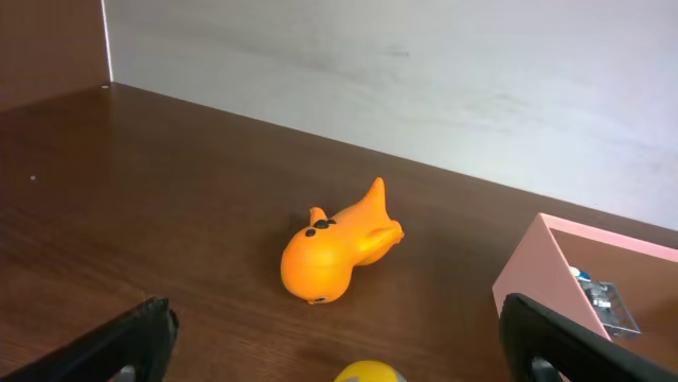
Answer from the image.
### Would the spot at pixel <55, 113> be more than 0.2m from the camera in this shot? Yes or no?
yes

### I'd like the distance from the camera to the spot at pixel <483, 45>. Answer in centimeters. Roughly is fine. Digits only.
52

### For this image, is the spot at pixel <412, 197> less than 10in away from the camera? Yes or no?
no

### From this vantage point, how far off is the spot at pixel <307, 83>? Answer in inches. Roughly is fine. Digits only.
24

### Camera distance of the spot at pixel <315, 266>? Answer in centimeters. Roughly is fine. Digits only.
28

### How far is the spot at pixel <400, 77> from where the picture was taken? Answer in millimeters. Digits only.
567

